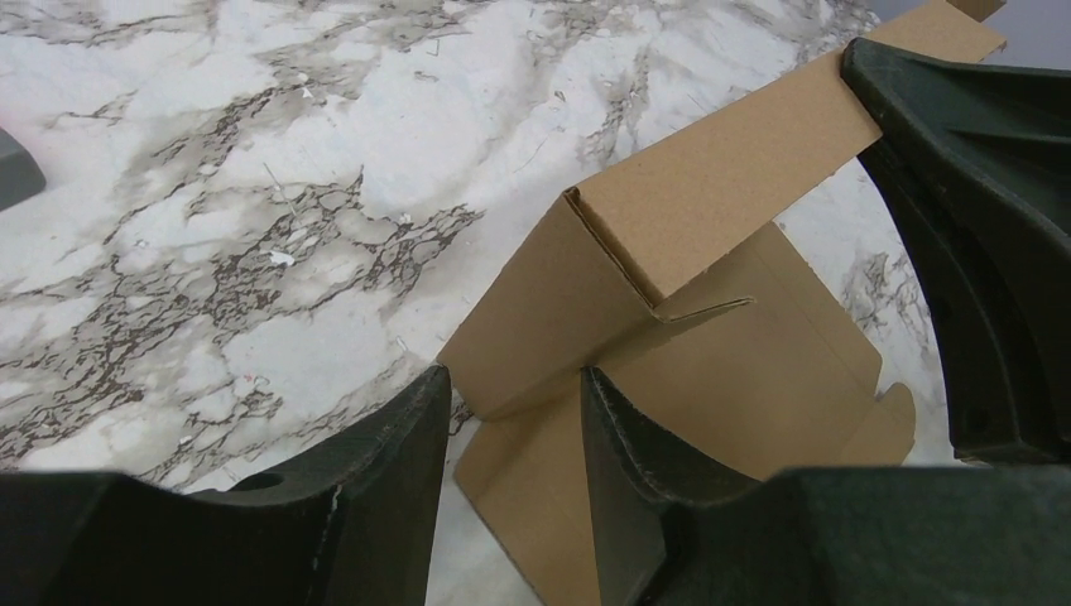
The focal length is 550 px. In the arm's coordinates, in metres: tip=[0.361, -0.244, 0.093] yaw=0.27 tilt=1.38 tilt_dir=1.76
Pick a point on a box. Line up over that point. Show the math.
Box: at (656, 284)
Where the gripper would land: (445, 443)
Gap right in the picture ≈ 0.010 m
Gap up in the picture ≈ 0.002 m
Picture right, in the arm's axes = (cos(yaw), sin(yaw)) = (cos(0.27), sin(0.27)) = (0.964, 0.267)
Picture up, in the arm's axes = (-sin(yaw), cos(yaw)) = (-0.267, 0.964)
Move = gap right × picture right + gap up × picture up = 0.010 × (0.964, 0.267) + 0.002 × (-0.267, 0.964) = (0.009, 0.005) m
Target = tip + move = (0.361, -0.244) + (0.009, 0.005) = (0.370, -0.239) m
Length of the move = √(0.009² + 0.005²) = 0.010 m
Lined up before moving (within 0.02 m)? 0.010 < 0.02, so yes
